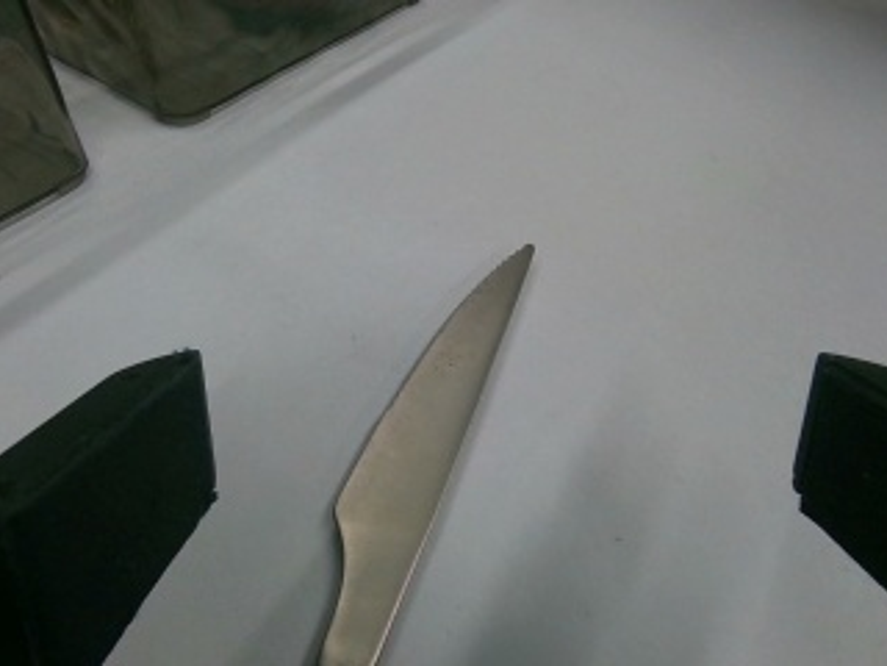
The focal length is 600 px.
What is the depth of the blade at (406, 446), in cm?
13.5
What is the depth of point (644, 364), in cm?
16.5
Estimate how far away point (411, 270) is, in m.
0.175
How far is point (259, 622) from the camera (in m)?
0.112
